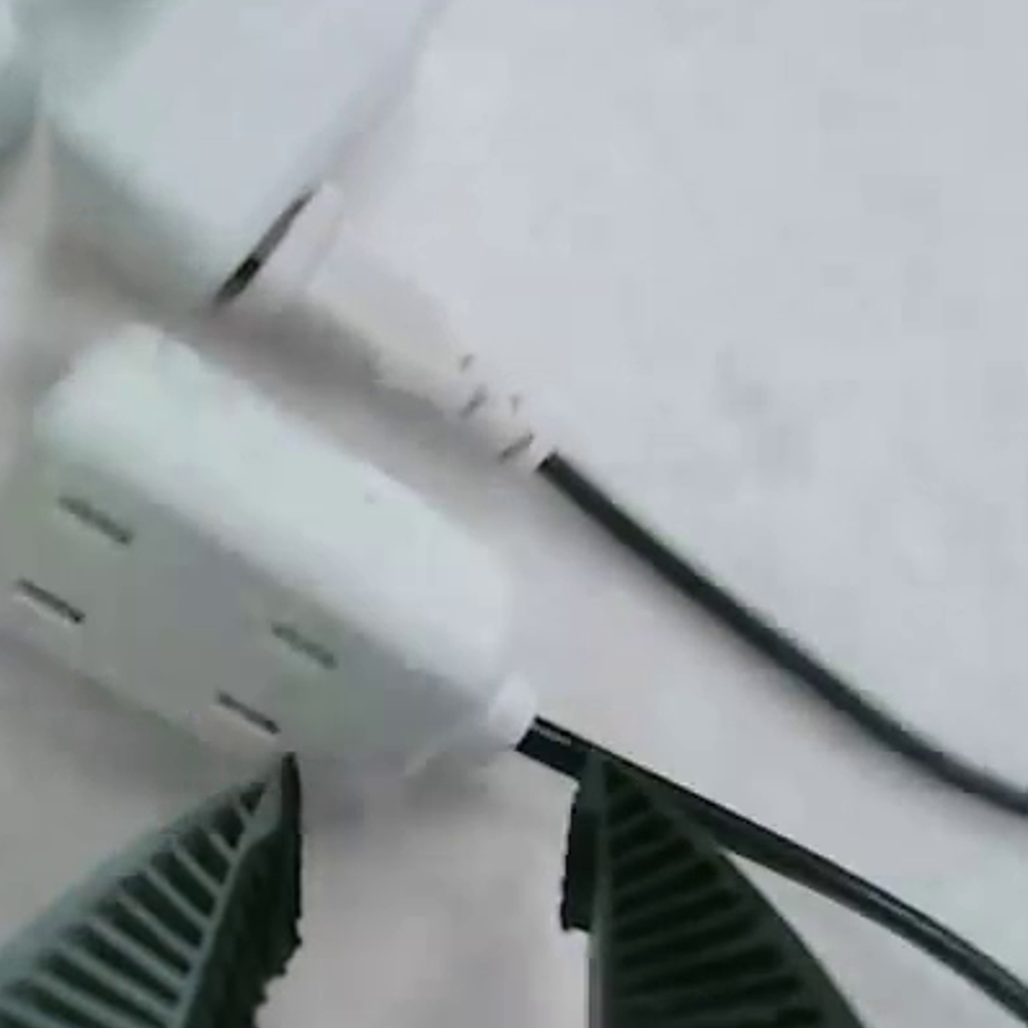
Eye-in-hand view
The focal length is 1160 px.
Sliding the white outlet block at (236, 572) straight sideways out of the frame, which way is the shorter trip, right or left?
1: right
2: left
2
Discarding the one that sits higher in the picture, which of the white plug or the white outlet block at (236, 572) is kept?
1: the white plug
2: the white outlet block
2
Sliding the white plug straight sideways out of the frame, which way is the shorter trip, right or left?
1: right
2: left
2
